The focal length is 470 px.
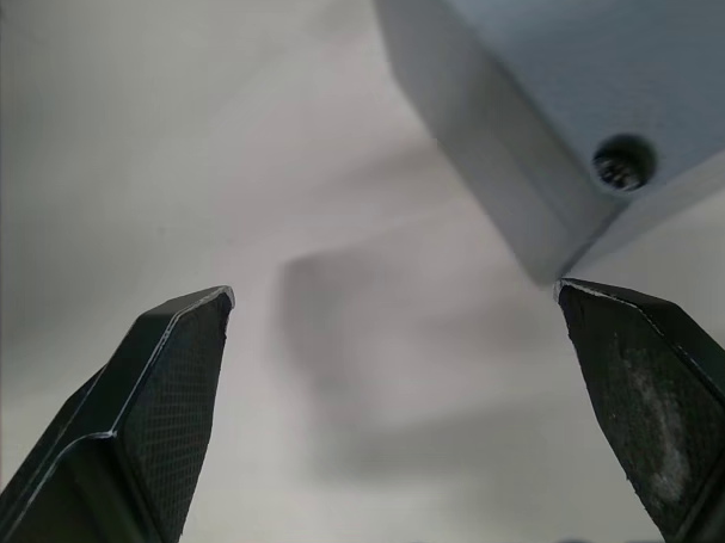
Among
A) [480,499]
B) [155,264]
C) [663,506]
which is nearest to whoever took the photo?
[663,506]

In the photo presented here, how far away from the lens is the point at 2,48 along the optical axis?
0.20 meters

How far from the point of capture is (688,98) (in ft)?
0.25

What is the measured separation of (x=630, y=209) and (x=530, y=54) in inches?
1.26

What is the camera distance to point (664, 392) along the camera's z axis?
0.226 feet

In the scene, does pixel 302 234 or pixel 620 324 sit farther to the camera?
pixel 302 234

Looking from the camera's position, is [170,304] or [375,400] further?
[375,400]

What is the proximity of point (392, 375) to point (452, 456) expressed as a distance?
0.03 meters

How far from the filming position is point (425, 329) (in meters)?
0.12

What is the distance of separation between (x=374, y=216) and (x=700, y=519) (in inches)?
3.88

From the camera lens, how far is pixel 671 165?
0.08m

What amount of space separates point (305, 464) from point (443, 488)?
0.117 feet

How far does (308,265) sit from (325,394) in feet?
0.12

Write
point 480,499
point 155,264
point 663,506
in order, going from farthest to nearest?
1. point 155,264
2. point 480,499
3. point 663,506

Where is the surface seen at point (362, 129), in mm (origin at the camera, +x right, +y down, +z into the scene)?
(0, -44, 144)

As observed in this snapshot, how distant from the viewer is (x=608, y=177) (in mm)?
78

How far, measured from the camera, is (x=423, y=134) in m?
0.14

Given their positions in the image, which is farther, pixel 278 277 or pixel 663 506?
pixel 278 277

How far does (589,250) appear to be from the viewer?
10.3cm

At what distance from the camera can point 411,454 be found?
11.6 centimetres

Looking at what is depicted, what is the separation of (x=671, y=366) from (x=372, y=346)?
2.88 inches

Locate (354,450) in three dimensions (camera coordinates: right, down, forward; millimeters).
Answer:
(-2, 46, 120)

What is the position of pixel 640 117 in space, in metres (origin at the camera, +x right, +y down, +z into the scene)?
(0.047, -0.026, 0.077)
